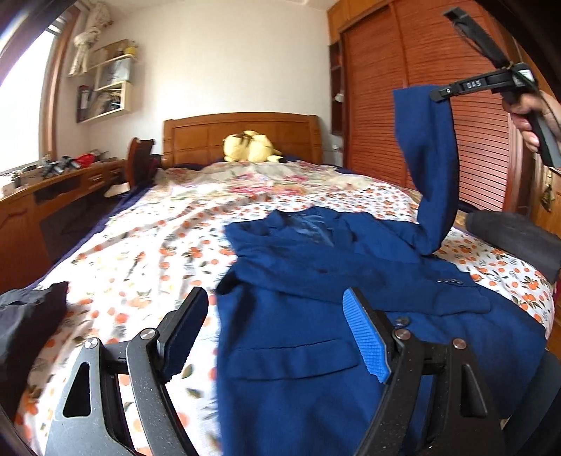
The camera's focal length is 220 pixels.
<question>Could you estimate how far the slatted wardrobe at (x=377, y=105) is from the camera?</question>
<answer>1114 mm</answer>
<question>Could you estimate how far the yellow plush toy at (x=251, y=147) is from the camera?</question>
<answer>1486 mm</answer>
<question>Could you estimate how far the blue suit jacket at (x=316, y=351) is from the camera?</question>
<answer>191 mm</answer>
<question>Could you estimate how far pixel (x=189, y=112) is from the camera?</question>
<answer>1505 mm</answer>
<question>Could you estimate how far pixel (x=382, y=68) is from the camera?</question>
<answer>929 mm</answer>
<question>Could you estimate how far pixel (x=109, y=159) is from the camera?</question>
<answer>1371 mm</answer>
